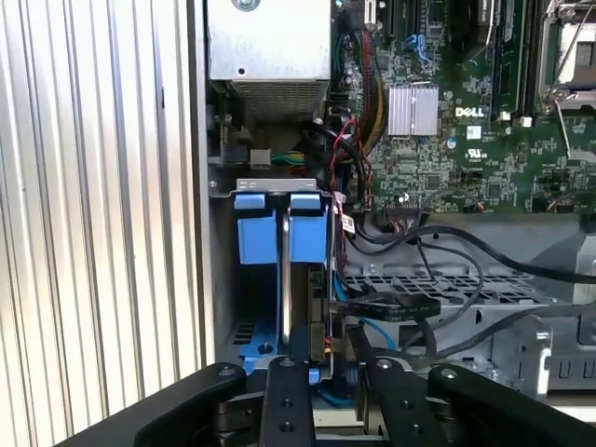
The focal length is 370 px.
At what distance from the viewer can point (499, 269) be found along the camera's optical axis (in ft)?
1.187

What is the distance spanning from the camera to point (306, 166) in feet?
0.940

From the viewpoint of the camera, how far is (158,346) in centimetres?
37.7

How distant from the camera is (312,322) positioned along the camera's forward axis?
21.4cm

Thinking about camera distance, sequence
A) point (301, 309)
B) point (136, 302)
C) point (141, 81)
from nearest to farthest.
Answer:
point (301, 309)
point (141, 81)
point (136, 302)

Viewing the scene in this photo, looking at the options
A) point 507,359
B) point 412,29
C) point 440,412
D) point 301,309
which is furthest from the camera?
point 412,29

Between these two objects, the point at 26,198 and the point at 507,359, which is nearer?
the point at 507,359

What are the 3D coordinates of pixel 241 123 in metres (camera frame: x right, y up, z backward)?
(-0.035, 0.067, -0.235)

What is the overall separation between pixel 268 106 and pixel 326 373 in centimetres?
17.8

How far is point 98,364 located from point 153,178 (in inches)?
7.90

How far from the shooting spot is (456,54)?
1.000 feet

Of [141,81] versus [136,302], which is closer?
[141,81]

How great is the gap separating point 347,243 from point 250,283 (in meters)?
0.101

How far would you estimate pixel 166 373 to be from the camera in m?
0.379

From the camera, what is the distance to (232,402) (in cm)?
9.4

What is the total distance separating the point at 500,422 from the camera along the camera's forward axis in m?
0.080

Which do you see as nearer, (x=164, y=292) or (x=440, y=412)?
(x=440, y=412)

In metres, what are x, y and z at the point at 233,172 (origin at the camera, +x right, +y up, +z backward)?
(-0.039, 0.034, -0.223)

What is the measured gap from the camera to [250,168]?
24.2 centimetres

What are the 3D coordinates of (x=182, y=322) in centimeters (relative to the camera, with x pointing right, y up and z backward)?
(-11.7, -9.6, -37.5)

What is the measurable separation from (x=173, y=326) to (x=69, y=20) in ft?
1.010

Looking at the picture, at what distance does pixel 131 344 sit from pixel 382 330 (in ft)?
0.846

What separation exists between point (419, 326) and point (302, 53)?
0.206 metres
